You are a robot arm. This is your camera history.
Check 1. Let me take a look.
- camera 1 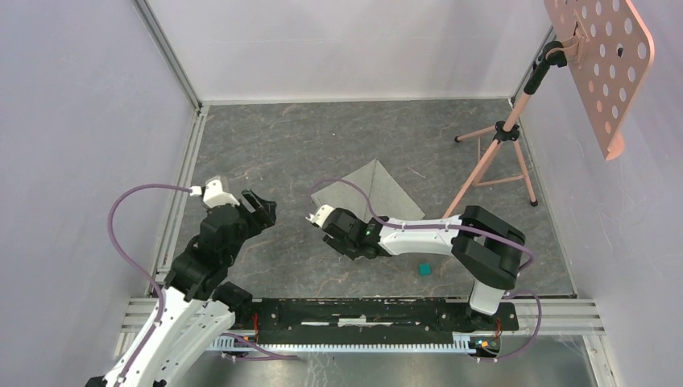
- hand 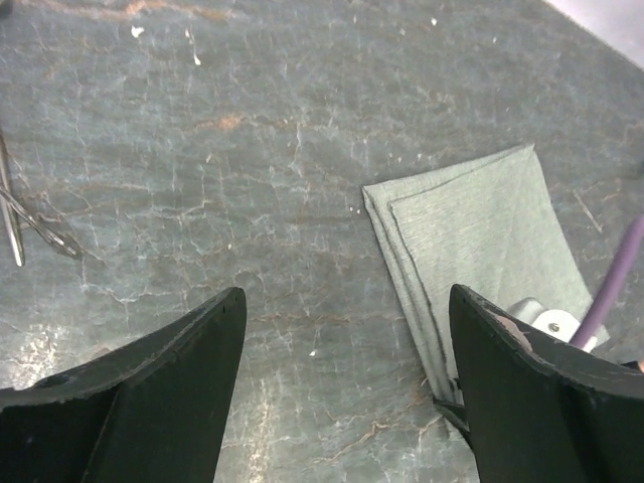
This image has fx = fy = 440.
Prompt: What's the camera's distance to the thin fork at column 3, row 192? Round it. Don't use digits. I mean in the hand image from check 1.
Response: Twenty-eight centimetres

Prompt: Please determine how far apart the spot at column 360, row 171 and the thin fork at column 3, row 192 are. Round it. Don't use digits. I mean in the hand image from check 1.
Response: Twenty-seven centimetres

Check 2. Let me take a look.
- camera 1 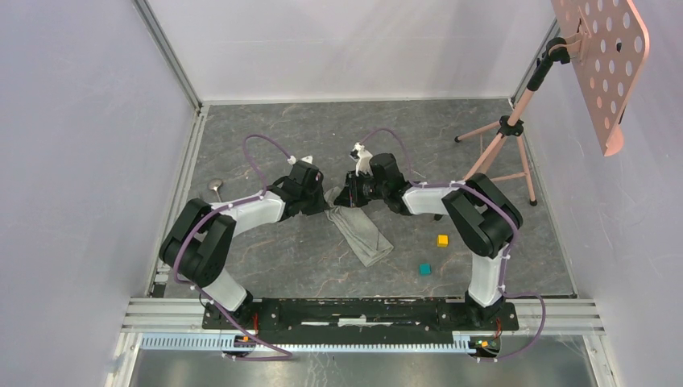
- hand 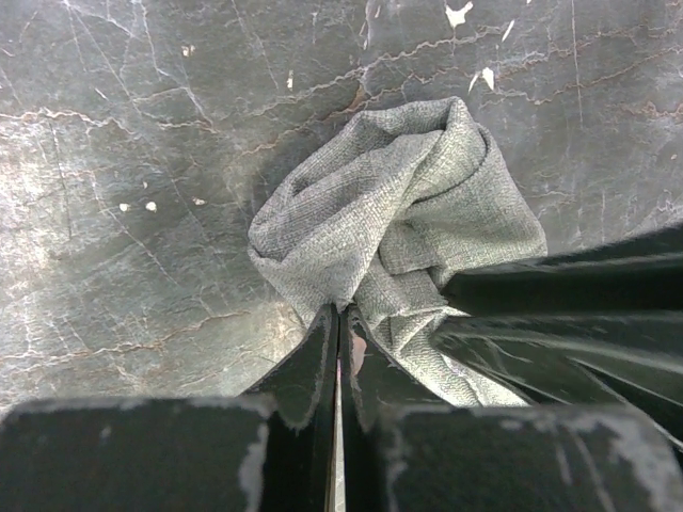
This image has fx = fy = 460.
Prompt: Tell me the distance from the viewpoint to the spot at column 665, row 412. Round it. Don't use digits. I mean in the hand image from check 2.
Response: Eleven centimetres

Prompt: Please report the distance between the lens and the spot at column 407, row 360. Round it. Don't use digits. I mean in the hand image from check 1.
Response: Thirty-eight centimetres

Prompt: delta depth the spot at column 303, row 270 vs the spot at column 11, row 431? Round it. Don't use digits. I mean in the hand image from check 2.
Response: Ten centimetres

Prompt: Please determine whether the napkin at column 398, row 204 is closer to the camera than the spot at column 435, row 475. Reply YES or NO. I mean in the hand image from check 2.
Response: NO

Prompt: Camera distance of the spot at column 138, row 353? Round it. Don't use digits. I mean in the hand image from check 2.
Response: Fifteen centimetres

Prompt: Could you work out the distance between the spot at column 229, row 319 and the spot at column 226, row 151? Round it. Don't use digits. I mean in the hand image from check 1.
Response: Twenty-five centimetres

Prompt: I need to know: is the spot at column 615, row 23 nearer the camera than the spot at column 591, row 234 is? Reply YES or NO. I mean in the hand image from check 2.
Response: YES

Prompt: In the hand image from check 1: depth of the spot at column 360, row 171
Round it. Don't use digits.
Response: Forty-one centimetres

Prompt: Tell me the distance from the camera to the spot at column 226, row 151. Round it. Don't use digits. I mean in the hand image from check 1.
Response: Thirty-six centimetres

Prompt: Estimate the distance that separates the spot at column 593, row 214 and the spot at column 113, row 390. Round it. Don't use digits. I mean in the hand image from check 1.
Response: Sixty-two centimetres

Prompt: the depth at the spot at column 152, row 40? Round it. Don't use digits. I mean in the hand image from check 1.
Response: Thirty-five centimetres

